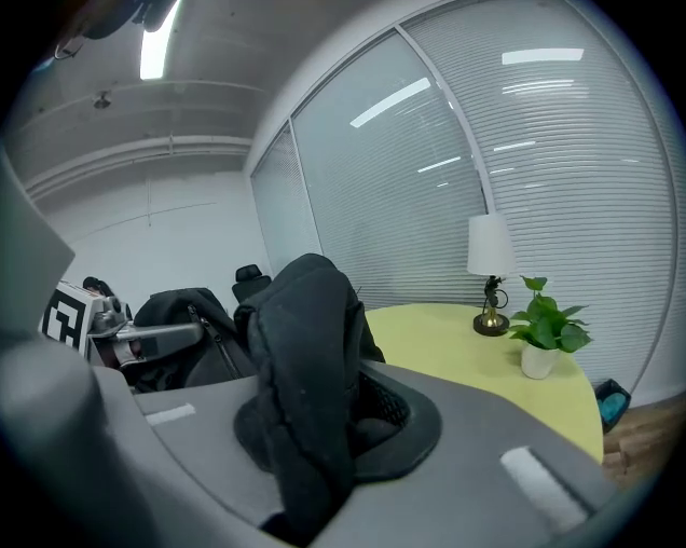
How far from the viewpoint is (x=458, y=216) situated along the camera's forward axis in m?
0.614

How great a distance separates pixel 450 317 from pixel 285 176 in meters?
1.666

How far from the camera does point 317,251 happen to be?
131.2cm

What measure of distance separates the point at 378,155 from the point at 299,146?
78.6 centimetres

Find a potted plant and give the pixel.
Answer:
(546, 327)

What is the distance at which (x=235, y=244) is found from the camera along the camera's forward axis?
6.233 ft

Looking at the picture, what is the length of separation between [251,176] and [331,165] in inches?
59.71

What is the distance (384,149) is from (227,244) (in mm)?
2065

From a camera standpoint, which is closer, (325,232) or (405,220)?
(405,220)

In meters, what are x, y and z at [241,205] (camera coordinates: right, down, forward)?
(-1.403, -0.943, 1.935)

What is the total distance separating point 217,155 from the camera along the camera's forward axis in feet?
5.629

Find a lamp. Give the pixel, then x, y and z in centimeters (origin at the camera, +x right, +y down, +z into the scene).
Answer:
[489, 256], at (41.7, -5.1, 37.2)

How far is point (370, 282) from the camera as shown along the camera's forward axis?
1.049m

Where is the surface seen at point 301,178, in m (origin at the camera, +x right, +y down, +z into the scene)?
(-0.343, -0.789, 1.212)

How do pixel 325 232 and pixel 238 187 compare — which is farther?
pixel 238 187

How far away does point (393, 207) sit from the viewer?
81.2 centimetres

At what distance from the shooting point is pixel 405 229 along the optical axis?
805mm

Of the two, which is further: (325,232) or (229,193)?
(229,193)

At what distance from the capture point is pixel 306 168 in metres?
1.145
